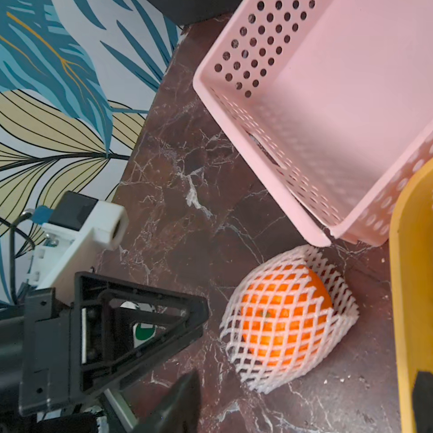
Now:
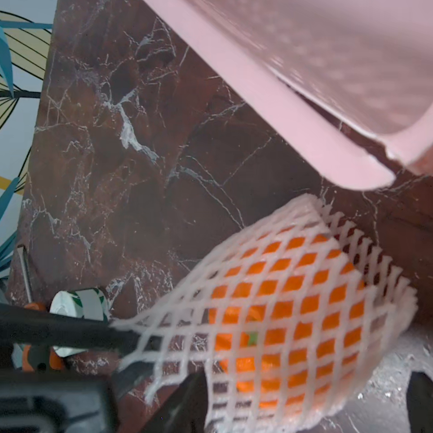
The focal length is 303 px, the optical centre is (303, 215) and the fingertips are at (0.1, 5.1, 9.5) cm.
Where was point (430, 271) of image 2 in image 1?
[371, 302]
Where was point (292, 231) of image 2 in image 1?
[287, 261]
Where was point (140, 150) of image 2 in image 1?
[199, 209]
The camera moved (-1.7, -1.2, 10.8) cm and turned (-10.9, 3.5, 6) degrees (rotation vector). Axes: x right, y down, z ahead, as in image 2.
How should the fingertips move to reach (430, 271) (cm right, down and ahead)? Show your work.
In image 1: (371, 302)
Lens distortion: small
With the camera's turn undone = (371, 302) rotated by (10.9, -3.5, -6) degrees = (355, 235)
Disparity in x = 355 - 430 = -75 px
Pixels from centre = 355 - 303 = 52 px
Depth = (focal length * move right - pixels from centre * move ahead) / disparity = (303 * (-1.7) - 52 * 10.8) / (-75) = (-515.1 - 561.6) / (-75) = -1076.7 / (-75) = 14.4 cm
Right of the camera: about 6.0 cm
Down from the camera: about 2.5 cm
From the fingertips = (right, down, depth) - fingertips = (6.0, 2.5, 14.4) - (0.1, 5.1, 9.5) = (5.9, -2.6, 4.9) cm
If I closed now, would that point be between the fingertips? no
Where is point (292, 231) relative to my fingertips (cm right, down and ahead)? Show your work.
In image 1: (287, 261)
Lens distortion: small, but non-square pixels can throw off triangulation
Depth by eye: about 13.5 cm
Right of the camera = (x - centre x) * depth / focal length = (292 - 303) * 13.5 / 303 = -0.5 cm
Down from the camera = (y - centre y) * depth / focal length = (231 - 215) * 13.5 / 303 = 0.7 cm
From the fingertips = (right, down, depth) - fingertips = (-0.5, 0.7, 13.5) - (0.1, 5.1, 9.5) = (-0.6, -4.4, 4.0) cm
If I closed now, would that point be between the fingertips? no
